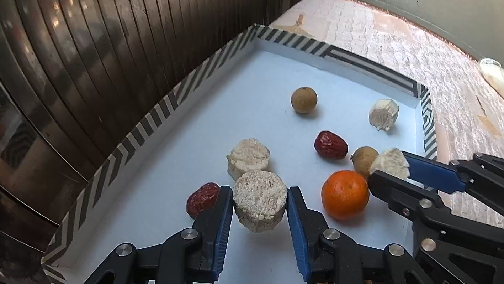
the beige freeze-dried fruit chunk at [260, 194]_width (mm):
26
